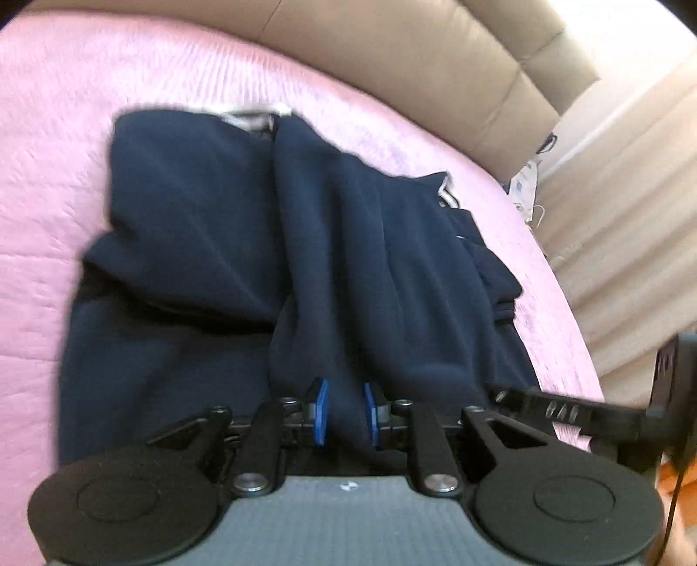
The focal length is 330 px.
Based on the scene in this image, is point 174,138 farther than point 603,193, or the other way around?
point 603,193

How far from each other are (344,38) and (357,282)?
1.961 ft

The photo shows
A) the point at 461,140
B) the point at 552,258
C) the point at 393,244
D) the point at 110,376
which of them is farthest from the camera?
the point at 552,258

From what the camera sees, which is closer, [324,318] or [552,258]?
[324,318]

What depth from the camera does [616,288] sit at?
39.11 inches

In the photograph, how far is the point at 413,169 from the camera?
468 mm

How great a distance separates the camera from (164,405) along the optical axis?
12.9cm

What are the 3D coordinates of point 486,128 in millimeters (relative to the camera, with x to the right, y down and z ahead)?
(410, -519, 783)

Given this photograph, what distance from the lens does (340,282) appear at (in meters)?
0.192

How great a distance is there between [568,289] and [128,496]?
154.7 centimetres

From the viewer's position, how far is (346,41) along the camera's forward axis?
491mm

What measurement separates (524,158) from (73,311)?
121.2 cm

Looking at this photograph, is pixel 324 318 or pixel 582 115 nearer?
pixel 324 318

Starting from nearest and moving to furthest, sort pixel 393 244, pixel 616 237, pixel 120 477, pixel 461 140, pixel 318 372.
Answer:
pixel 120 477, pixel 318 372, pixel 393 244, pixel 461 140, pixel 616 237

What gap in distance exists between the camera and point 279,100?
349 mm

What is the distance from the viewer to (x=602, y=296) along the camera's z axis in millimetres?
1054

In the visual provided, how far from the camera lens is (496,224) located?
586 mm

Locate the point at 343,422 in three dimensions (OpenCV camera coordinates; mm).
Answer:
(-1, 56, 153)

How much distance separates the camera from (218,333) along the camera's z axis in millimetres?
165

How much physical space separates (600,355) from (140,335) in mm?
1473

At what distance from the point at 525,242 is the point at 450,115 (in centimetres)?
38.3

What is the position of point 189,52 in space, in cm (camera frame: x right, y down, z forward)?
(-21.2, -34.5, 30.2)

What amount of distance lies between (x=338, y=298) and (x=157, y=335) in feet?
0.332
